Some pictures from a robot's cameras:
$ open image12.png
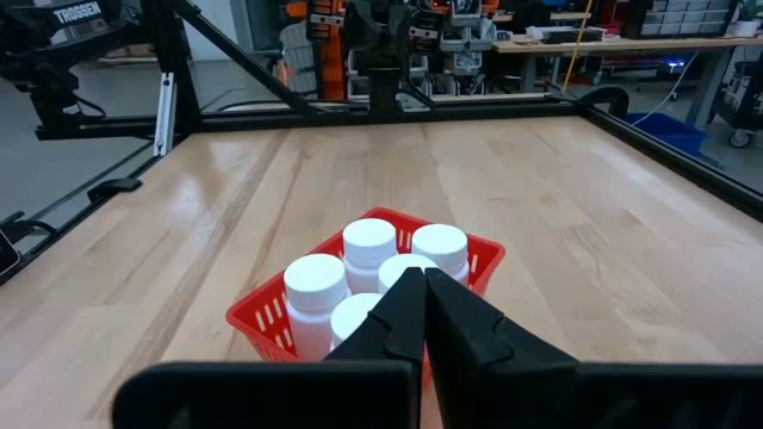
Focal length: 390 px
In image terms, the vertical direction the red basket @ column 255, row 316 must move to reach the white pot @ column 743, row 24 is up.
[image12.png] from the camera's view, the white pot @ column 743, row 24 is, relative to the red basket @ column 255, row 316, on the right.
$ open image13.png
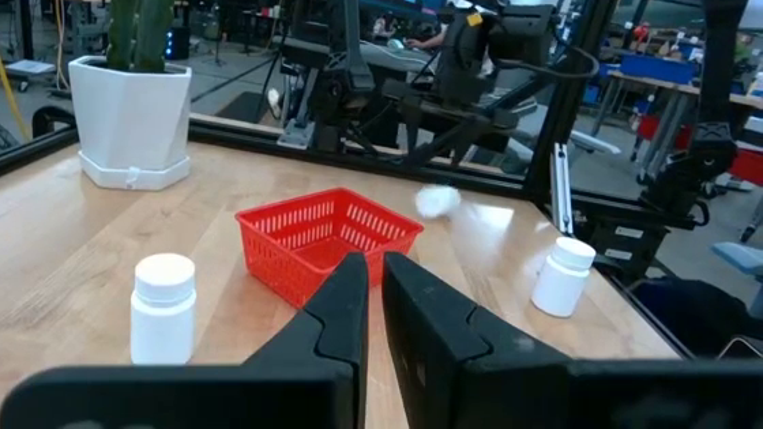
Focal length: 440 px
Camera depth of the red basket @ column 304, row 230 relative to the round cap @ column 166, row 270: farther.
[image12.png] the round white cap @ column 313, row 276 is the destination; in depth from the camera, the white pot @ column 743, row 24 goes closer
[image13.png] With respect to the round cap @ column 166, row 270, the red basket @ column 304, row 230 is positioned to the right in the frame.
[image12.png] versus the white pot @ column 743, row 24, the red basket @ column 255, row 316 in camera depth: closer
